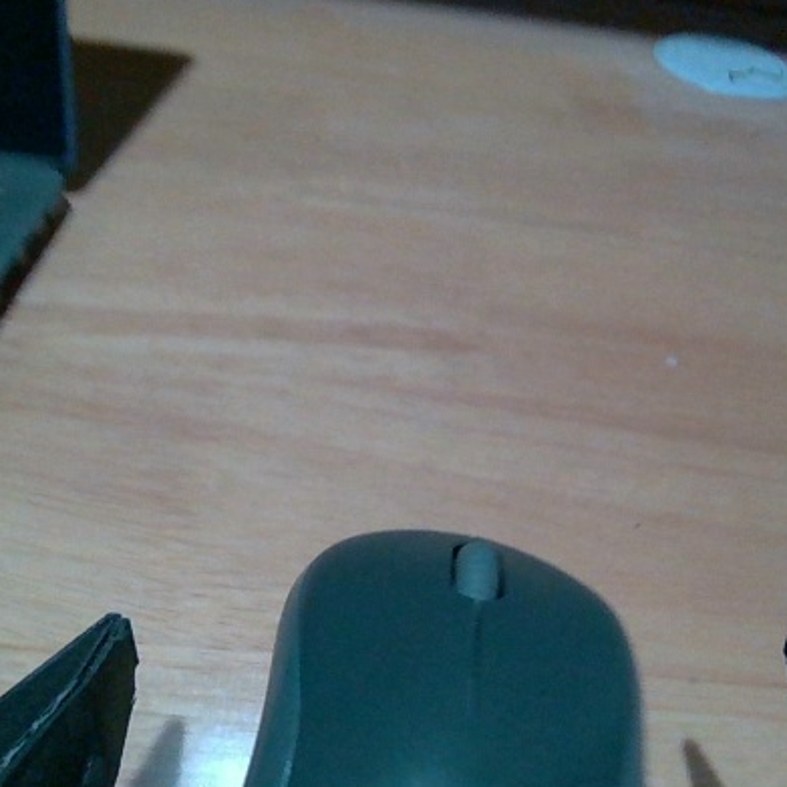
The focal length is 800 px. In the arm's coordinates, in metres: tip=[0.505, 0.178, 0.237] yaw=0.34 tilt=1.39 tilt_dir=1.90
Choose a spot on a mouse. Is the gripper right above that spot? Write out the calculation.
Mouse: at (441, 759)
Spot straight below the gripper: (444, 677)
Error right in the picture ≈ 0.000 m
Error up in the picture ≈ -0.012 m
Picture right, in the arm's axes = (cos(yaw), sin(yaw)) = (cos(0.34), sin(0.34)) = (0.943, 0.333)
Picture up, in the arm's axes = (-sin(yaw), cos(yaw)) = (-0.333, 0.943)
Move = error right × picture right + error up × picture up = 0.000 × (0.943, 0.333) + (-0.012) × (-0.333, 0.943) = (0.004, -0.011) m
Goal = tip + move = (0.505, 0.178) + (0.004, -0.011) = (0.509, 0.167) m
Length of the move = √(0.004² + (-0.011)²) = 0.012 m
Lined up (within 0.02 m)? 0.012 < 0.02, so yes
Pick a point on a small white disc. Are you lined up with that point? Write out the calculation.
Small white disc: at (725, 67)
Spot straight below the gripper: (444, 677)
Error right in the picture ≈ 0.162 m
Error up in the picture ≈ 0.377 m
Picture right, in the arm's axes = (cos(yaw), sin(yaw)) = (cos(0.34), sin(0.34)) = (0.943, 0.333)
Picture up, in the arm's axes = (-sin(yaw), cos(yaw)) = (-0.333, 0.943)
Move = error right × picture right + error up × picture up = 0.162 × (0.943, 0.333) + 0.377 × (-0.333, 0.943) = (0.027, 0.409) m
Goal = tip + move = (0.505, 0.178) + (0.027, 0.409) = (0.532, 0.587) m
Length of the move = √(0.027² + 0.409²) = 0.410 m
Lined up (within 0.02 m)? 0.410 ≥ 0.02, so no
